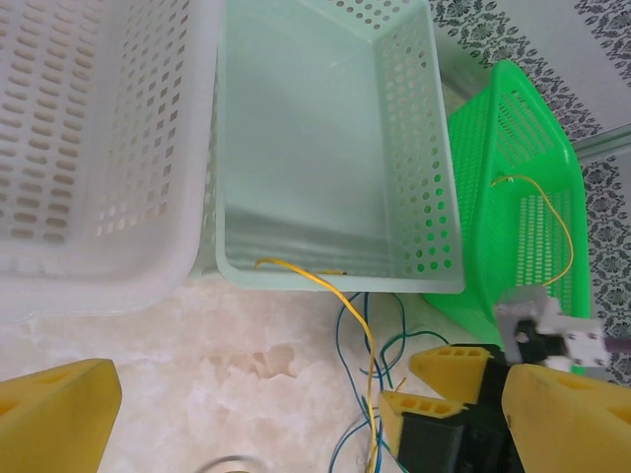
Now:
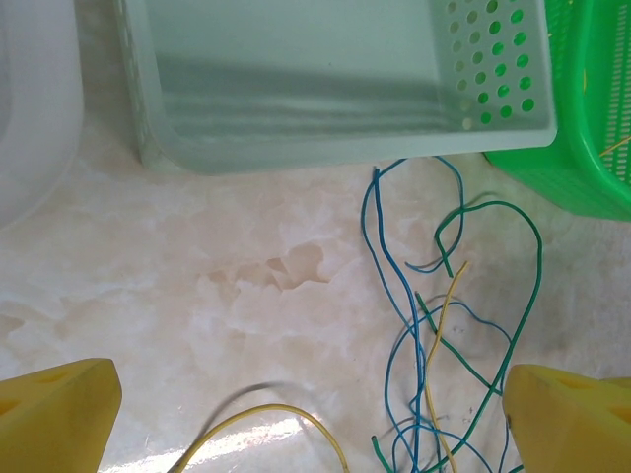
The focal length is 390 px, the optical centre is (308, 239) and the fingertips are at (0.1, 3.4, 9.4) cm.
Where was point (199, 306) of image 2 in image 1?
[199, 382]
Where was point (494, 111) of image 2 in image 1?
[426, 264]
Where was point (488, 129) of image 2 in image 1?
[422, 275]
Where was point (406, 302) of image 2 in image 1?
[355, 403]
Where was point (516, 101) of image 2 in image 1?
[440, 260]
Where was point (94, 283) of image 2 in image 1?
[130, 352]
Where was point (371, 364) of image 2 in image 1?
[321, 453]
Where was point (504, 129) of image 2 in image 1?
[432, 277]
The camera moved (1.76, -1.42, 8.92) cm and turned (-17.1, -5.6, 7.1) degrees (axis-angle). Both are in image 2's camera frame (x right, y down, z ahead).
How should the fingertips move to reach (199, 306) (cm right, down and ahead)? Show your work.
Same point in image 1: (199, 382)
Lens distortion: small
Without the rotation = (199, 382) rotated by (17.1, 5.6, -7.1) degrees = (255, 267)
Disparity in x = 255 - 199 = 56 px
Pixels from centre = 255 - 308 = -53 px
Depth = (focal length * move right - pixels from centre * move ahead) / disparity = (390 * 1.76 - (-53) * 8.92) / 56 = (686.4 - (-472.76)) / 56 = 1159.16 / 56 = 20.7 cm
Right of the camera = (x - centre x) * depth / focal length = (199 - 308) * 20.7 / 390 = -5.8 cm
Down from the camera = (y - centre y) * depth / focal length = (306 - 239) * 20.7 / 390 = 3.6 cm
Offset = (right, down, depth) - fingertips = (-5.8, 3.6, 20.7) - (0.1, 3.4, 9.4) = (-5.9, 0.2, 11.3) cm
Between the fingers? no
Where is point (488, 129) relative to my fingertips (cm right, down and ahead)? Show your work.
Same point in image 1: (422, 275)
Lens distortion: small
Without the rotation = (422, 275) rotated by (17.1, 5.6, -7.1) degrees = (464, 139)
Disparity in x = 464 - 488 = -24 px
Pixels from centre = 464 - 308 = 156 px
Depth = (focal length * move right - pixels from centre * move ahead) / disparity = (390 * 1.76 - 156 * 8.92) / (-24) = (686.4 - 1391.52) / (-24) = -705.12 / (-24) = 29.4 cm
Right of the camera ~ 13.7 cm
Down from the camera ~ -8.4 cm
Offset = (right, down, depth) - fingertips = (13.7, -8.4, 29.4) - (0.1, 3.4, 9.4) = (13.6, -11.8, 20.0) cm
Between the fingers? no
